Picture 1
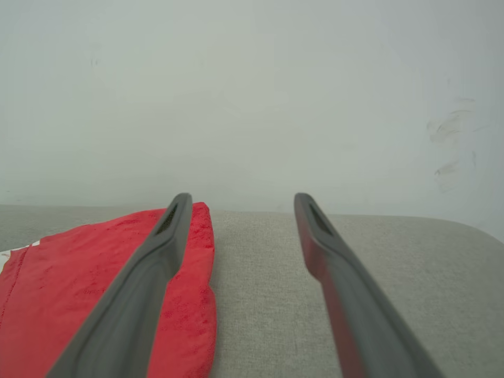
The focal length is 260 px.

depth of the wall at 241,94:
523 millimeters
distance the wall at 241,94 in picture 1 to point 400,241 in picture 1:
388 millimeters
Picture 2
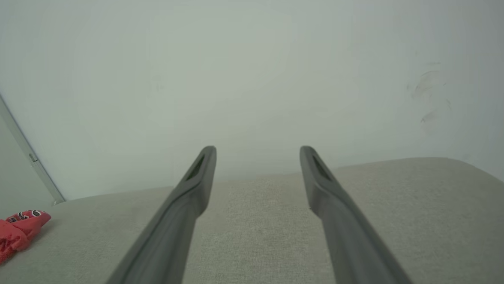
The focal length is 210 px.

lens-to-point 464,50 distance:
487 millimeters
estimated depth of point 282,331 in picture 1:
222 millimeters
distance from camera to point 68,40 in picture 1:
500 millimeters
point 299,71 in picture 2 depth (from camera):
562 millimeters
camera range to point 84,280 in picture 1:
233 millimeters
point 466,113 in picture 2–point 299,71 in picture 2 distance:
475 millimeters
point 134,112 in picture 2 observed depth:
678 millimeters
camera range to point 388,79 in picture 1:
496 millimeters
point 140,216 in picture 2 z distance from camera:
427 millimeters
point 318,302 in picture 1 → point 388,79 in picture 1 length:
451 millimeters
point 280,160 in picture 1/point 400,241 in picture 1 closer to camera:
point 400,241 in picture 1
